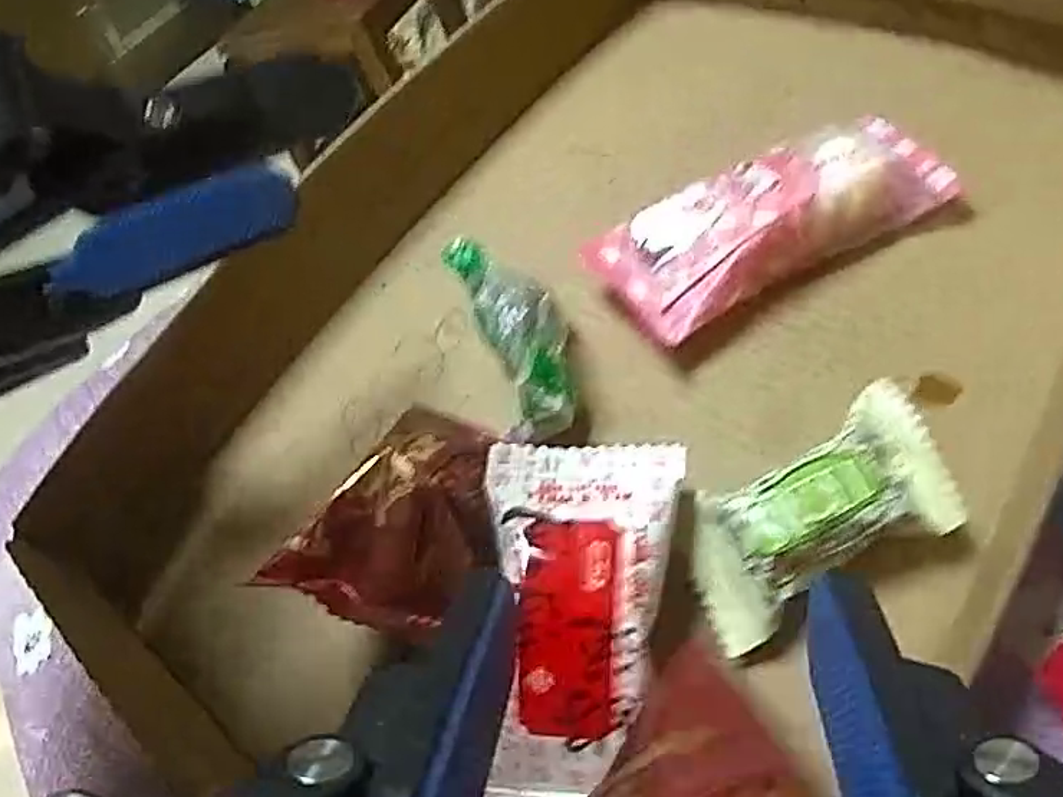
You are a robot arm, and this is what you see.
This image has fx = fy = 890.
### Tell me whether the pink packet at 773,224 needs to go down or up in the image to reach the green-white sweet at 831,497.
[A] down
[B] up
[A]

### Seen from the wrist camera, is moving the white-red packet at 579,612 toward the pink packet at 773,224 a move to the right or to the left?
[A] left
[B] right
[B]

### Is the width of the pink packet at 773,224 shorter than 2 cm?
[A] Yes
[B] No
[B]

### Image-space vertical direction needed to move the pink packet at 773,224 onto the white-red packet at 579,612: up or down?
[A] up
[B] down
[B]

